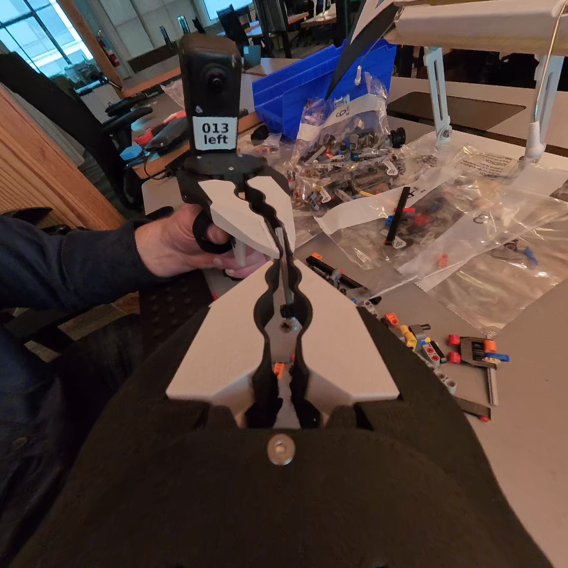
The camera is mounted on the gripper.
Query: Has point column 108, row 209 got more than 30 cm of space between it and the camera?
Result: yes
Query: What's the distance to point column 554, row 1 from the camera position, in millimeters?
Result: It's 169 mm away.
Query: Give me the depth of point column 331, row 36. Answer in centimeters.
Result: 247.0 cm, roughly.
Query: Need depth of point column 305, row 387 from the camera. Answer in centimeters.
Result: Close to 7.8 cm.
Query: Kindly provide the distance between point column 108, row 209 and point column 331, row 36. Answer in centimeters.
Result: Just about 310.7 cm.
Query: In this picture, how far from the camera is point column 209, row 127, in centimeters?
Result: About 21.4 cm.
